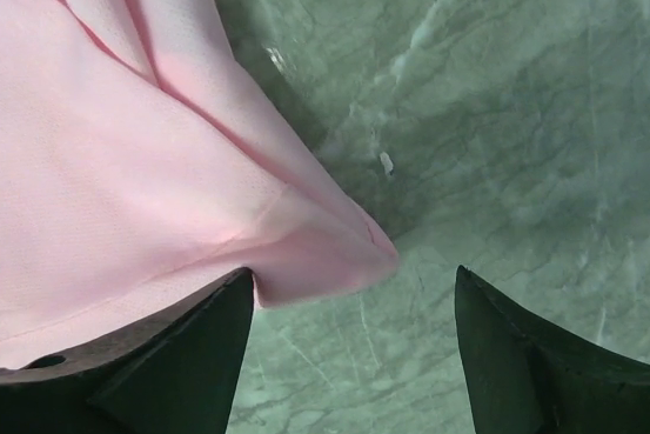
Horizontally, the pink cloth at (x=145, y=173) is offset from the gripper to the left.
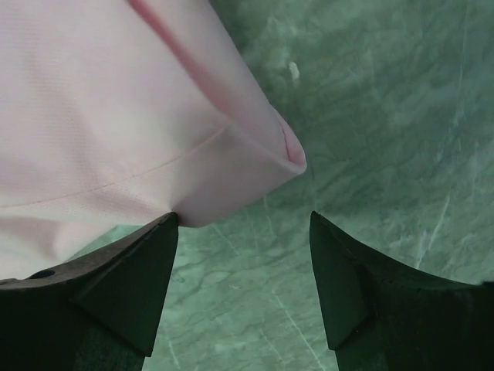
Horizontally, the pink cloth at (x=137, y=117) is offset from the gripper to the left.
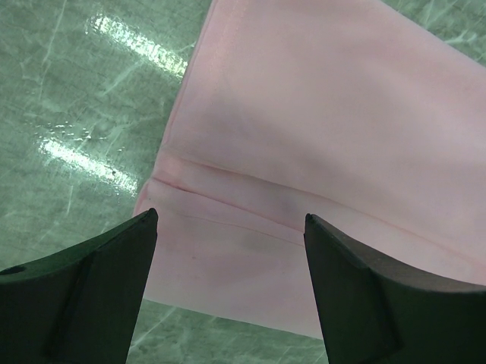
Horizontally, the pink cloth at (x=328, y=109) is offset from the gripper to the right.
